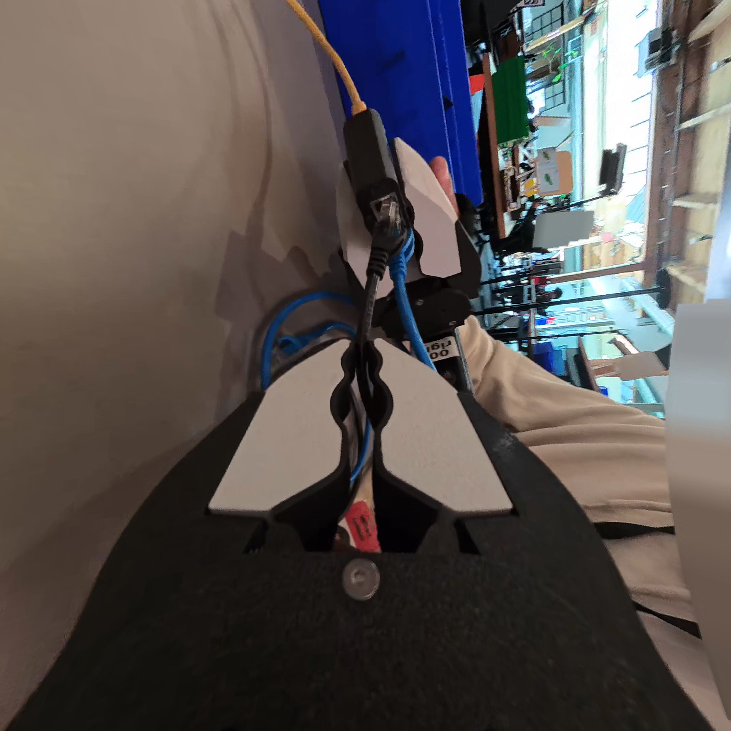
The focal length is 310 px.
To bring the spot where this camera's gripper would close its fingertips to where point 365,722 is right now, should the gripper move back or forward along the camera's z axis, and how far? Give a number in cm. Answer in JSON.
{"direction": "back", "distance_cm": 10.7}

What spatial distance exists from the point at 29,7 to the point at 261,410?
7.44 inches

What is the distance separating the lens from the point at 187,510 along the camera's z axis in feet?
0.205

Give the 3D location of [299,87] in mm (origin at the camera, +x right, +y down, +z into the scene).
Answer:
(-57, -240, 265)

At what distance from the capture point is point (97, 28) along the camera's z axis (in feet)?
0.461

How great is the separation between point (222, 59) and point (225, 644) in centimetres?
29.3

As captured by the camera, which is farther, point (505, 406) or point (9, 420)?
point (505, 406)

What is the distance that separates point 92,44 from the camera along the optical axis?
0.139 meters

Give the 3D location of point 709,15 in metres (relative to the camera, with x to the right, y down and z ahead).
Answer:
(4.360, -4.437, 3.883)

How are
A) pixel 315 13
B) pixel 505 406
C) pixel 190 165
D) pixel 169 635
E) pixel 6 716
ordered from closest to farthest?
pixel 169 635 → pixel 6 716 → pixel 190 165 → pixel 315 13 → pixel 505 406

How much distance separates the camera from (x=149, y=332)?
15.2cm

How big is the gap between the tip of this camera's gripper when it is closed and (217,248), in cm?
11.7

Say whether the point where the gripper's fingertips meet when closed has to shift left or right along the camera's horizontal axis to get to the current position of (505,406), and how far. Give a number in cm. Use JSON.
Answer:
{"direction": "right", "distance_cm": 20.5}

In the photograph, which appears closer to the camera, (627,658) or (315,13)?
(627,658)

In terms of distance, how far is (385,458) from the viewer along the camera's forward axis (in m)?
0.073

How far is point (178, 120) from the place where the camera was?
0.171 m

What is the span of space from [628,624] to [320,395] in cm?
7.8

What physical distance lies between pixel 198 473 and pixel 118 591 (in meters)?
0.023

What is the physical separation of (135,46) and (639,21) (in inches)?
293.37

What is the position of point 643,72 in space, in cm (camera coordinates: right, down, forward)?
(403.9, -425.5, 445.4)

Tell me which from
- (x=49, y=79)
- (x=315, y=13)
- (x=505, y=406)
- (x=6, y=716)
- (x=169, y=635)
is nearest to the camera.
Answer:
(x=169, y=635)

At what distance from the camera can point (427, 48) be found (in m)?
0.266

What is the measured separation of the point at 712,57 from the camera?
4025 mm

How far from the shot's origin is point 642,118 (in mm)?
4657

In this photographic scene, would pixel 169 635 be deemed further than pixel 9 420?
No

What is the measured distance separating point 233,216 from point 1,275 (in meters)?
0.119

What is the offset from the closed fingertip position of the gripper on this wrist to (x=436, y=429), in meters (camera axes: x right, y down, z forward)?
(0.020, 0.027, -0.061)
